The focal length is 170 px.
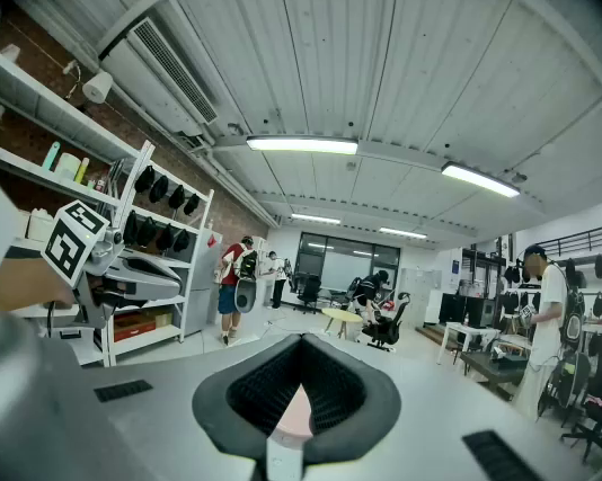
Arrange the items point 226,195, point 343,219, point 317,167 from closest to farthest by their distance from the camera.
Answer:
point 317,167 < point 226,195 < point 343,219

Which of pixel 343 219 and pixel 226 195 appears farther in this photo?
pixel 343 219

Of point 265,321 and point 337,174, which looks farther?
point 265,321

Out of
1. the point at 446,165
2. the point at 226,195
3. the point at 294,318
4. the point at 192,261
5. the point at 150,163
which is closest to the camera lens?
the point at 150,163

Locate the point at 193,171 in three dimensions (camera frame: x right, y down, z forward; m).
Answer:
(-1.736, -1.131, 2.428)

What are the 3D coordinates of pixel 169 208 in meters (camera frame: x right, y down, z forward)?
(-1.879, -0.473, 2.100)

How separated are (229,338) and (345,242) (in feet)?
14.304

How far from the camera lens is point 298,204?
154.37 inches

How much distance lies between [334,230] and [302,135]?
417.6 centimetres

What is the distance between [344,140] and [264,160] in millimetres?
1679

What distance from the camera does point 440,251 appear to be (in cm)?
462.5

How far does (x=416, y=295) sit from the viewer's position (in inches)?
170.73

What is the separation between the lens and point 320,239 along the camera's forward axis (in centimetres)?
565.0

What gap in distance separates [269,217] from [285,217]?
0.918 metres

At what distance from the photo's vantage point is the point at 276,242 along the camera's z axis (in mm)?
5701

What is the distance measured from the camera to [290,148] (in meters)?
1.778

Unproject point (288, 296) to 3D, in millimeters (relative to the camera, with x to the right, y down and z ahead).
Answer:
(-427, 1846, 5414)

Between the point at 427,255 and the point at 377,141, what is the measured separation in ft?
14.887

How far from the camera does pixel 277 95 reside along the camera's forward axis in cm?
149.0

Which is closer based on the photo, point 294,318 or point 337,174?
point 337,174

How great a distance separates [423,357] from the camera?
7.661 feet

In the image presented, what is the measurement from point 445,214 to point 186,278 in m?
4.708

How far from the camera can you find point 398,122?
1477 mm
